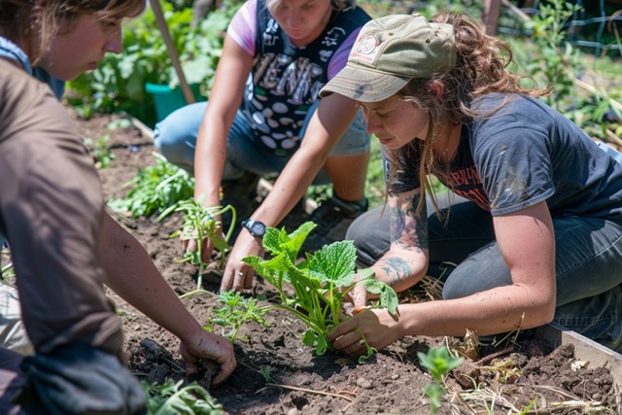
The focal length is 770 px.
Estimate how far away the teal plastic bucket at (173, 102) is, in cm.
494.5
